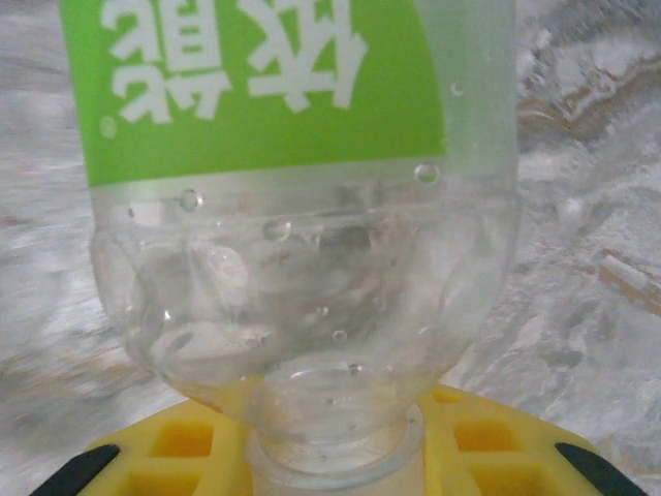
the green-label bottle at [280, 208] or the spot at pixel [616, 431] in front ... green-label bottle at [280, 208]
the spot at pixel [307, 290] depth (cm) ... 6.4
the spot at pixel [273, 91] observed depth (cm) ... 5.8
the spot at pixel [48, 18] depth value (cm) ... 16.7
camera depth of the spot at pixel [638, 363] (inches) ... 6.4
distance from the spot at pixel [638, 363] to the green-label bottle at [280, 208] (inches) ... 6.9
